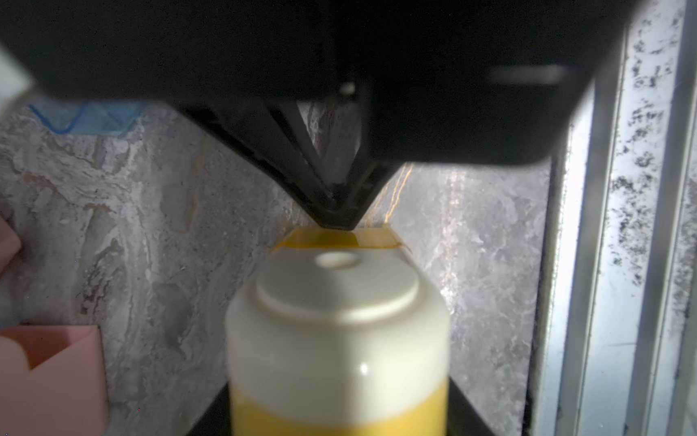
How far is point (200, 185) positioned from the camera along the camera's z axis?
0.124m

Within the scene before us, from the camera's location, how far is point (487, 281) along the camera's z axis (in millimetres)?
127

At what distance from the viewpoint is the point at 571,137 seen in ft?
0.382

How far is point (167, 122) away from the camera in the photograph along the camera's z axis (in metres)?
0.120

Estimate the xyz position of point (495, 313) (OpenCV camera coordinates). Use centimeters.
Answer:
(6.7, 4.1, 13.0)

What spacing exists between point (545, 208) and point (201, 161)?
0.510ft

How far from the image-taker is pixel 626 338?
0.128 meters

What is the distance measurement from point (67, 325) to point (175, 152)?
0.102 meters

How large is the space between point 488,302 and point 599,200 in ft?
0.205

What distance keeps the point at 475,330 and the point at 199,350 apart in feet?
0.440

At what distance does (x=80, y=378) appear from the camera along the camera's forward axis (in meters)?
0.126

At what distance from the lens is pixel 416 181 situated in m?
0.121

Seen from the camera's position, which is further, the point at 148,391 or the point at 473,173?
the point at 148,391

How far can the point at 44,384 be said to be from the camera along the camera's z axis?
4.35 inches

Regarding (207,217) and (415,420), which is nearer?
(415,420)

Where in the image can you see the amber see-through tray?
[338, 239]

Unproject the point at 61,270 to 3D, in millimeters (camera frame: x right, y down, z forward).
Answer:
(-142, 24, 132)
